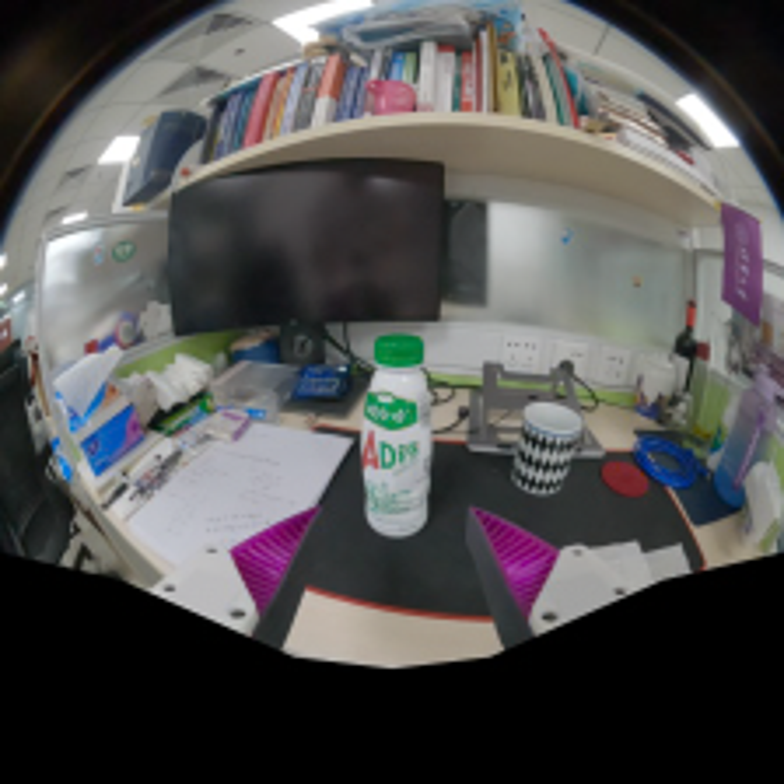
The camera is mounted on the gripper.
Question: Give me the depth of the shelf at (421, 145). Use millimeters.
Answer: approximately 370mm

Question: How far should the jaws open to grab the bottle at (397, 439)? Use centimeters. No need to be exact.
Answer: approximately 5cm

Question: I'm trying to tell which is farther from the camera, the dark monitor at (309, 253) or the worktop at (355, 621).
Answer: the dark monitor

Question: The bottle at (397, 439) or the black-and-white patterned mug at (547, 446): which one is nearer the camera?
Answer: the bottle

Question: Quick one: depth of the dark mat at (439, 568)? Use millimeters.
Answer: approximately 249mm

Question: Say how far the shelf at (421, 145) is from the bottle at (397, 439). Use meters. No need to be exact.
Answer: approximately 0.45m

